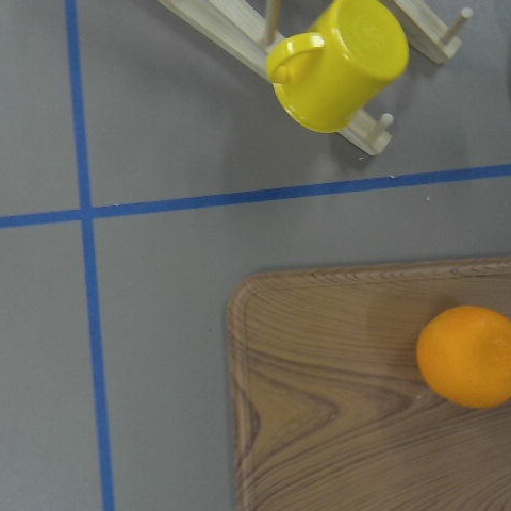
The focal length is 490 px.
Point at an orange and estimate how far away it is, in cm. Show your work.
Pixel: (472, 351)
Edges: (450, 399), (494, 311)
Size in pixels = sqrt((494 - 450)^2 + (399 - 311)^2) = 98 px
Actual size ≈ 7.2 cm
Distance from the camera = focal length * actual size / size in pixels = 490 * 7.2 / 98 = 36.0 cm
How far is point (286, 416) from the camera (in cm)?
40.4
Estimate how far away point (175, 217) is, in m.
0.428
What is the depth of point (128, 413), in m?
0.419
